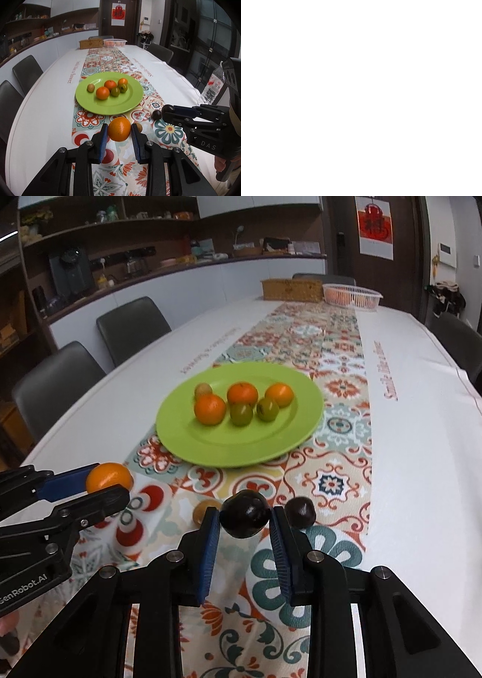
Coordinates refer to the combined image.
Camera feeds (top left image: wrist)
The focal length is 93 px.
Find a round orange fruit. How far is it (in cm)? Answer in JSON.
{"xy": [119, 130], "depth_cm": 10.5}
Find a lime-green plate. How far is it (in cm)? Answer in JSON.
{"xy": [129, 103], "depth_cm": 25.6}
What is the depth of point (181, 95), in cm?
33.3
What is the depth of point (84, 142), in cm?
18.4
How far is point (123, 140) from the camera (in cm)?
11.0
